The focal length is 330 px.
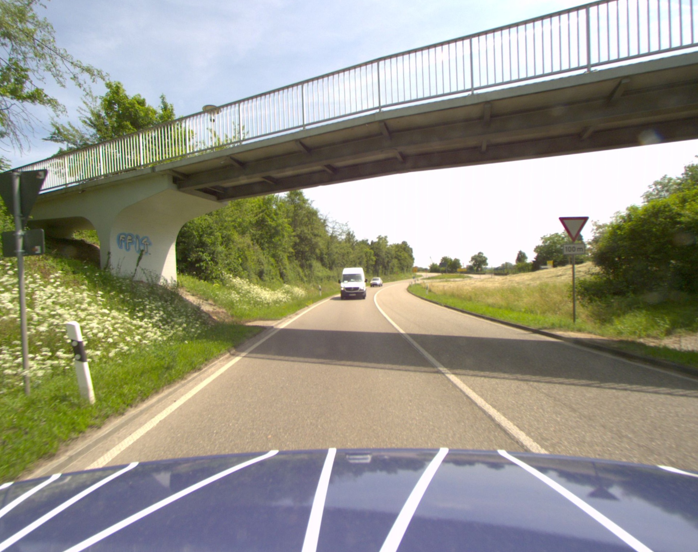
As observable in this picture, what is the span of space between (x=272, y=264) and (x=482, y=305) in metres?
17.0

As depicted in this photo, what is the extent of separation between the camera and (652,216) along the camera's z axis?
11.2 metres

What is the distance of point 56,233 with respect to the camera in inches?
626

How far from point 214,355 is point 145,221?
27.8 ft

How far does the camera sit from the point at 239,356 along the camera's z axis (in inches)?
286

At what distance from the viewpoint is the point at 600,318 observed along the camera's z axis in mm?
10987

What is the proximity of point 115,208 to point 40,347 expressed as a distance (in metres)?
7.75

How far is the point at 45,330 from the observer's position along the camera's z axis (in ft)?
16.6

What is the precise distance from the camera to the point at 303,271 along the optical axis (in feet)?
126

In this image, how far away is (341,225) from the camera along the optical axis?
6732cm

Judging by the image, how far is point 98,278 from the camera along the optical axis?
1061 centimetres

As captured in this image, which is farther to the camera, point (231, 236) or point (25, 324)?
point (231, 236)

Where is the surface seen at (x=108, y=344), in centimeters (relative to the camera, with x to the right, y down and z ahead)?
(-508, 144, 663)

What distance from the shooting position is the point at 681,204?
1111cm

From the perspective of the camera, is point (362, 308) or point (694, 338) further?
point (362, 308)

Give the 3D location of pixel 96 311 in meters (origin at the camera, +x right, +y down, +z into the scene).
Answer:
(-5.42, 0.77, 6.74)

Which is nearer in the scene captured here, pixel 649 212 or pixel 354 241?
pixel 649 212

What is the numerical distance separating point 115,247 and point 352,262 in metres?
63.1

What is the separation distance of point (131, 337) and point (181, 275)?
1018 cm

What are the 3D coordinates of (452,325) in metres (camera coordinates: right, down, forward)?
(3.59, 1.78, 11.90)

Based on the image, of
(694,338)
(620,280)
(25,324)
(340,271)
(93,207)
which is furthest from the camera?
(340,271)

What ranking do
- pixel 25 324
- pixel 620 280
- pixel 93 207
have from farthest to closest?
pixel 620 280 > pixel 93 207 > pixel 25 324

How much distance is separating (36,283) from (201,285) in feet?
30.2
